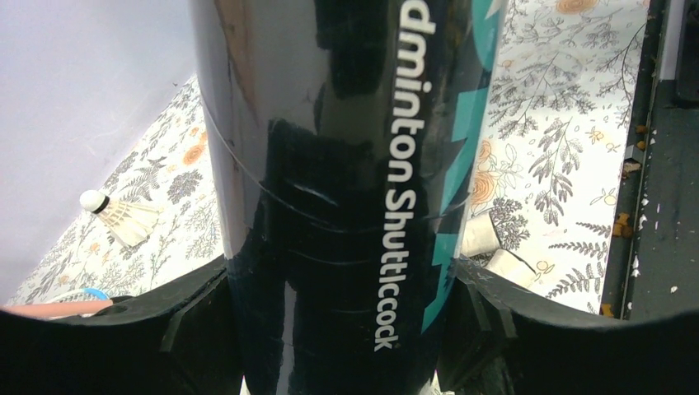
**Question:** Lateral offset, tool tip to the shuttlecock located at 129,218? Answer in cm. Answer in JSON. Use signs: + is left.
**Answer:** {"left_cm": 28.5}

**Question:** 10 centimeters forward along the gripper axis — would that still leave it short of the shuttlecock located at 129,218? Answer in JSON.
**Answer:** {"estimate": true}

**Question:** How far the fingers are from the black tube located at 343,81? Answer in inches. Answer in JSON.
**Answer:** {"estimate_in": 3.9}

